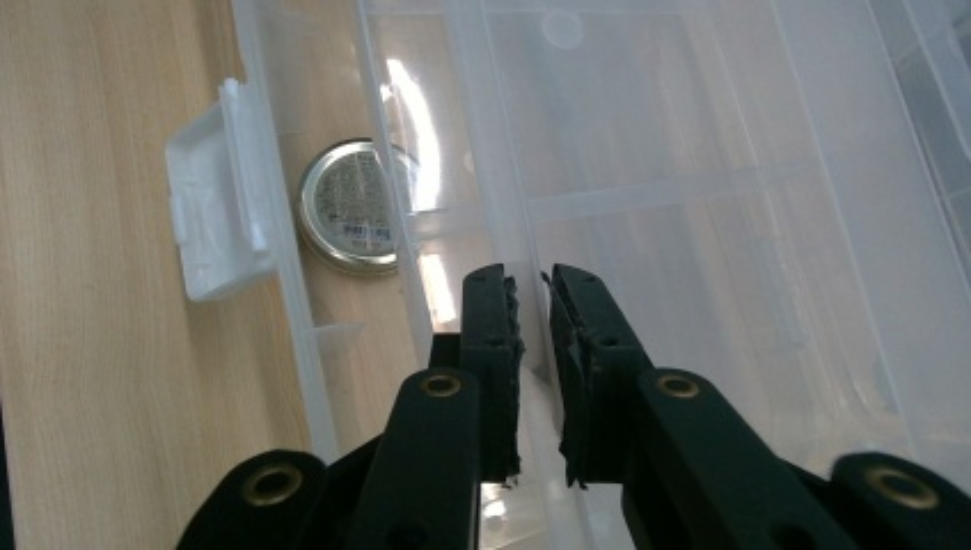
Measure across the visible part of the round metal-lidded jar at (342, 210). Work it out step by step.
Physical size ~ 6.5 cm
Edges: (332, 146), (353, 273)
Size in pixels = sqrt((353 - 332)**2 + (273 - 146)**2) = 129 px
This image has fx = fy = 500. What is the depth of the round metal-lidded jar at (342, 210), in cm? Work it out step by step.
Depth = focal length * physical size / size in pixels = 500 * 6.5 / 129 = 25.2 cm
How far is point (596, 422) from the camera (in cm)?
7.8
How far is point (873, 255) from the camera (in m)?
0.207
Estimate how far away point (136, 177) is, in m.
0.243
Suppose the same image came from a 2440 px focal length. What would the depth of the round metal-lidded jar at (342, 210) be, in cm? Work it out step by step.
Depth = focal length * physical size / size in pixels = 2440 * 6.5 / 129 = 122.9 cm
